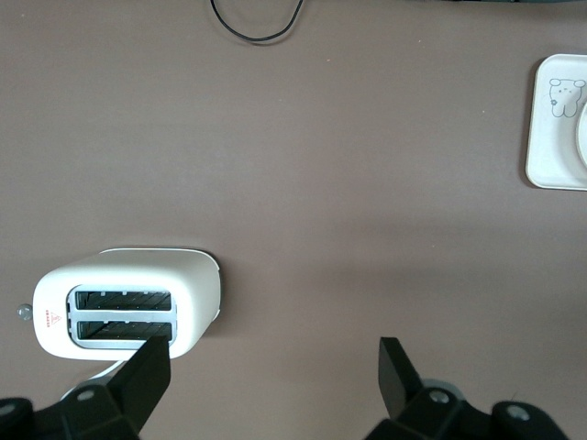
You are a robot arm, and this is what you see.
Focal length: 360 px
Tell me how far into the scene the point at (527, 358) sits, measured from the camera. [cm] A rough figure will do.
Around 63 centimetres
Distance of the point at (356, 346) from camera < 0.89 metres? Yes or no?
Yes
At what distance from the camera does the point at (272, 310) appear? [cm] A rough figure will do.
Around 63 centimetres
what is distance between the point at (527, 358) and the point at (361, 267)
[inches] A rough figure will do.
Around 14 inches
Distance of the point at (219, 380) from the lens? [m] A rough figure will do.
Around 0.64 metres
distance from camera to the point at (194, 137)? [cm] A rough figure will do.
Around 61 centimetres
